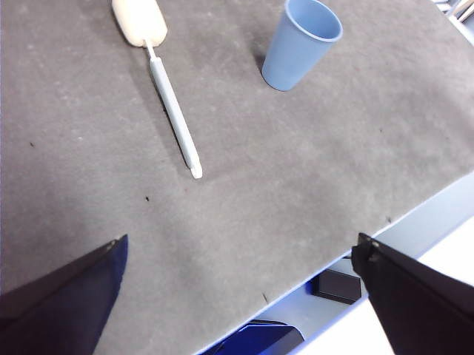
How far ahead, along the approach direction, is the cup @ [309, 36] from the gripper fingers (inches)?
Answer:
12.7 in
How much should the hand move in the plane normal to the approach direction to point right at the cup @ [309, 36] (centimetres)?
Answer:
Right 8.0 cm, then up 8.9 cm
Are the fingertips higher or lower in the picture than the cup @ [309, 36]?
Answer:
Lower
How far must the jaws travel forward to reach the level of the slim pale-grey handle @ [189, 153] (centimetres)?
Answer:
24.8 cm
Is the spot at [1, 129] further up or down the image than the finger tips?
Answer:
Up
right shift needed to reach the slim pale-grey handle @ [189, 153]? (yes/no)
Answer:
No
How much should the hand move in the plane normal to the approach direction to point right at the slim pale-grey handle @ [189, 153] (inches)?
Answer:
Left 2.3 in, then down 1.4 in
